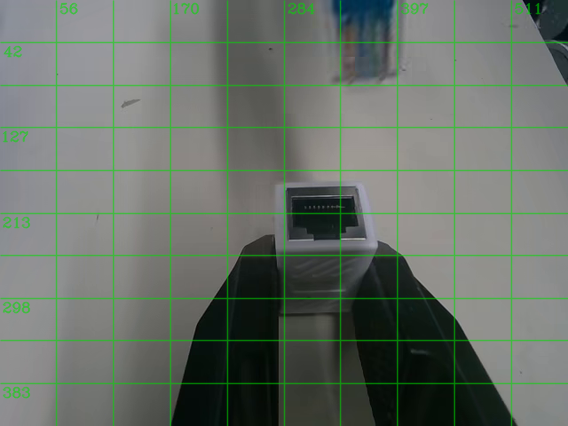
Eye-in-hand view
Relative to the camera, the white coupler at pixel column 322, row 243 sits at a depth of 7 cm.
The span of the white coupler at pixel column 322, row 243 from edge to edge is 2 cm.
